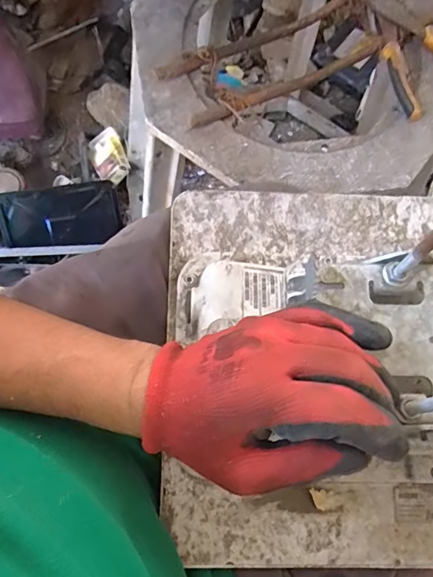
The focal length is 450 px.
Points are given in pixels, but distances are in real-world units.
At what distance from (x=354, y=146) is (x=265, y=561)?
1.440 ft

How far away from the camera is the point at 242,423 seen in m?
0.21

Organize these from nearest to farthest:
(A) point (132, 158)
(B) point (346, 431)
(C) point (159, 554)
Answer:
(B) point (346, 431) → (C) point (159, 554) → (A) point (132, 158)

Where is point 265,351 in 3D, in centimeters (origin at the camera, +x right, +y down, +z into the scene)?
(2.6, 3.6, 22.5)

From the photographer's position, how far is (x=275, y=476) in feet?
0.73

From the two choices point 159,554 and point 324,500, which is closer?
point 159,554

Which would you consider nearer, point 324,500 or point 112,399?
point 112,399

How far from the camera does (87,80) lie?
3.261ft

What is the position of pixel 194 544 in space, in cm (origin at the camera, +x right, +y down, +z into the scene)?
(-1.6, 19.3, 30.9)

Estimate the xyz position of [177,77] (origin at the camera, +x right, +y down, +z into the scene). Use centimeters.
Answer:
(-4.3, -23.3, 55.1)

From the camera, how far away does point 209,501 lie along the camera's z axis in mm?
319

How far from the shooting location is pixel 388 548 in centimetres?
31.0

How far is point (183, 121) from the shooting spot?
533mm

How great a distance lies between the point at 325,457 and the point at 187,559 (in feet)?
0.53

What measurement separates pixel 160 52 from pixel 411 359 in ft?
1.51

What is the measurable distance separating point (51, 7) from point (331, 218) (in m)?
1.02

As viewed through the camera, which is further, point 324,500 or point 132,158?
point 132,158

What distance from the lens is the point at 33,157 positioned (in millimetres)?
928

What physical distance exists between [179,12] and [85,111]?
42.1cm

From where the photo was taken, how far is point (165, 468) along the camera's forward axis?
12.90 inches

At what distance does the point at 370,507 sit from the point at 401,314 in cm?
15.4

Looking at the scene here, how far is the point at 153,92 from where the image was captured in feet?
1.79

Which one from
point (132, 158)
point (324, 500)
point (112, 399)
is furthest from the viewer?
point (132, 158)
